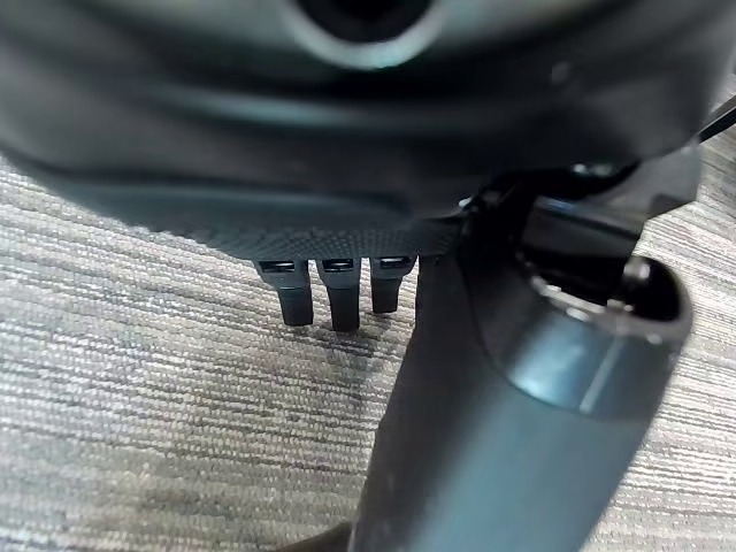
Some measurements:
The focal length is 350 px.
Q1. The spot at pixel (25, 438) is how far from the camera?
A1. 12.4 centimeters

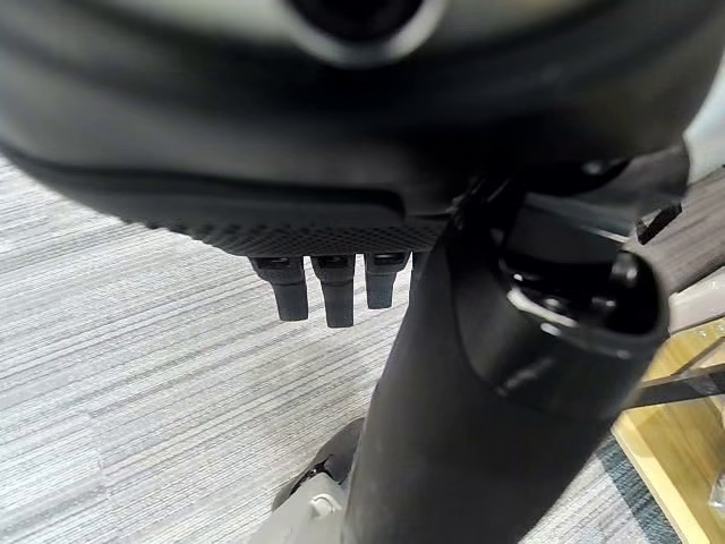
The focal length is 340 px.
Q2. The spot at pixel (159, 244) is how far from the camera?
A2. 59.5 centimeters

